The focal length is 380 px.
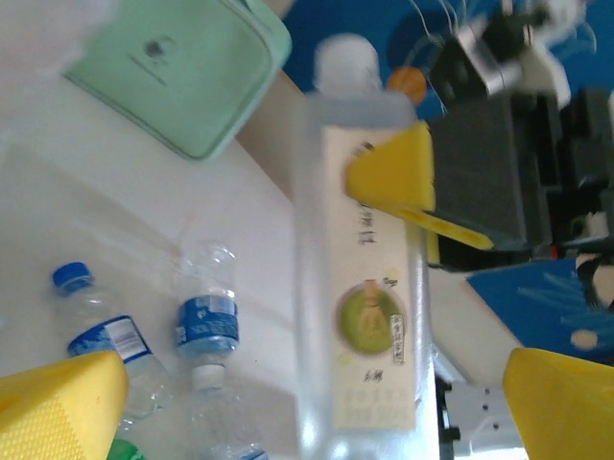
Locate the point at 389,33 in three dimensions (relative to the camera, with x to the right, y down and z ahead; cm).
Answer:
(12.2, -29.4, 56.1)

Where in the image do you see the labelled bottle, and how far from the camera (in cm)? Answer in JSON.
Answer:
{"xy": [369, 269], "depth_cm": 15.4}

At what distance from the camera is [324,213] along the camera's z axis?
0.519 feet

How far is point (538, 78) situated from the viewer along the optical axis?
7.11 inches

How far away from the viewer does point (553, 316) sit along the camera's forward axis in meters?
0.613

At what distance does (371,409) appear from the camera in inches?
5.80

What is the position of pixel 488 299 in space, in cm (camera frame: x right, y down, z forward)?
(31.6, 12.2, 65.4)

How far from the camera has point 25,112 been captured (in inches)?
17.35

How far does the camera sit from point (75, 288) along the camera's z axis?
336 millimetres

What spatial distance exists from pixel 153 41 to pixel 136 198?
19.2cm

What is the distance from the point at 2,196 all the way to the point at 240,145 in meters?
0.376

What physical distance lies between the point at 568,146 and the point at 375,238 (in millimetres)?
80

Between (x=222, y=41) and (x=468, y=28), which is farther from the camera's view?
(x=222, y=41)

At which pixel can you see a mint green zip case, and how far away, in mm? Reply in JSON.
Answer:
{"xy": [183, 67], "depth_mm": 468}

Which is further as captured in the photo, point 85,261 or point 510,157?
point 85,261

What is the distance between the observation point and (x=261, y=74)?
45.8 cm

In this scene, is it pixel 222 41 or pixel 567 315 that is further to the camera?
pixel 567 315

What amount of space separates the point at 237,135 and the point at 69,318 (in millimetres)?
446

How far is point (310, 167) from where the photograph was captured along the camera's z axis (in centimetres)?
16.3
